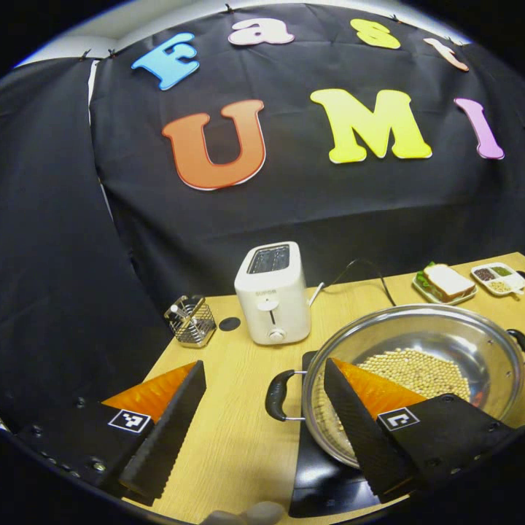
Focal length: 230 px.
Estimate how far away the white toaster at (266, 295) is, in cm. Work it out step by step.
True size ≈ 12.0 cm
Opposite edges: (239, 300), (305, 288)
Size in the image = √((305 - 239)² + (300 - 288)²) = 67 px
Distance = focal length × true size / size in the image = 230 × 12.0 / 67 = 41.2 cm
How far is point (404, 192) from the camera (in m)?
0.59
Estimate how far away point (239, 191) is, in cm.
63.2
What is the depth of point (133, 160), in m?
0.59
